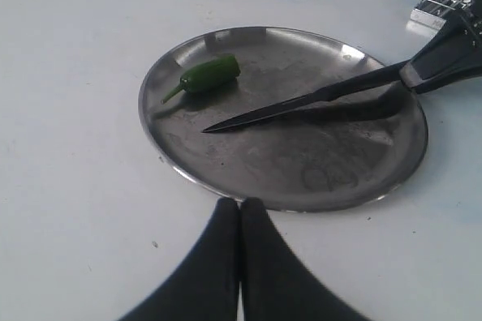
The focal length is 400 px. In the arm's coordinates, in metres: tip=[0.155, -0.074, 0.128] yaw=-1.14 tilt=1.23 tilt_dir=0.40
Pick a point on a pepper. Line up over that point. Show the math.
Pepper: pixel (210, 73)
Where the gripper would land: below the image
Offset right in the image ~ -0.014 m
Offset up in the image ~ 0.248 m
Image right, in the arm's axes = (cos(yaw), sin(yaw)) = (cos(-1.14), sin(-1.14)) = (0.418, -0.909)
Image up, in the arm's axes = (-sin(yaw), cos(yaw)) = (0.909, 0.418)
Move = offset right * image right + offset up * image up = -0.014 * (0.418, -0.909) + 0.248 * (0.909, 0.418) = (0.220, 0.116) m
Target = tip + move = (0.155, -0.074) + (0.220, 0.116) = (0.375, 0.042) m
Length of the move = sqrt(0.220**2 + 0.116**2) = 0.249 m
Lined up before moving (within 0.02 m)? 0.249 >= 0.02, so no
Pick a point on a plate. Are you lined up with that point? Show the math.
Plate: pixel (300, 180)
Where the gripper would land: below the image
Offset right in the image ~ 0.061 m
Offset up in the image ~ 0.132 m
Image right, in the arm's axes = (cos(yaw), sin(yaw)) = (cos(-1.14), sin(-1.14)) = (0.418, -0.909)
Image up, in the arm's axes = (-sin(yaw), cos(yaw)) = (0.909, 0.418)
Move = offset right * image right + offset up * image up = 0.061 * (0.418, -0.909) + 0.132 * (0.909, 0.418) = (0.145, 0.000) m
Target = tip + move = (0.155, -0.074) + (0.145, 0.000) = (0.300, -0.074) m
Length of the move = sqrt(0.145**2 + 0.000**2) = 0.145 m
Lined up (within 0.02 m)? 0.145 >= 0.02, so no
